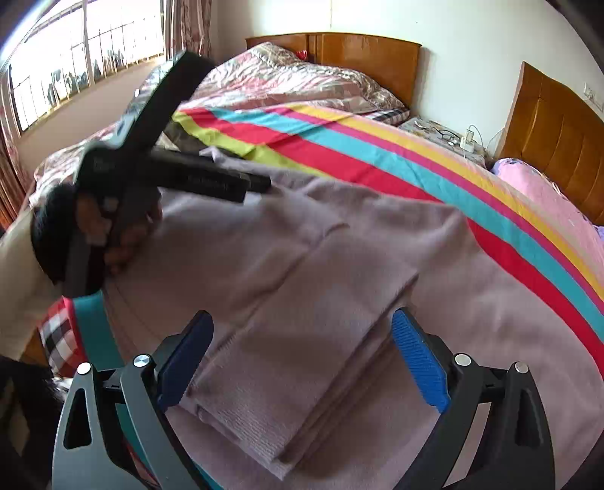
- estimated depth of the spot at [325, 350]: 4.7 inches
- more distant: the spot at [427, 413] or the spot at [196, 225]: the spot at [196, 225]
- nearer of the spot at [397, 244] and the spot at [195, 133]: the spot at [397, 244]
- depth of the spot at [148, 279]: 5.9 inches
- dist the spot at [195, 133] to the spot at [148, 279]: 13.2 inches
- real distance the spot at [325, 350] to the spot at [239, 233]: 4.3 inches
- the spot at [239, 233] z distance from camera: 7.0 inches
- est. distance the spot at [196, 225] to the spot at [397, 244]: 6.8 inches
